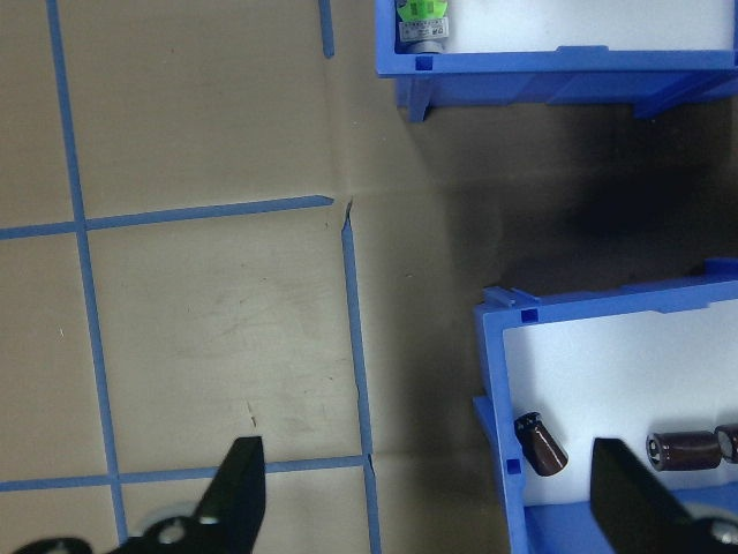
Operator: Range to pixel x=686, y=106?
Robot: 45.1 cm
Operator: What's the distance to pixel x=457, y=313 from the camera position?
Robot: 47.3 cm
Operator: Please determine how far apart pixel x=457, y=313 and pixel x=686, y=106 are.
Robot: 26.1 cm
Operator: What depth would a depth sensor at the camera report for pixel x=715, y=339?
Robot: 44.0 cm
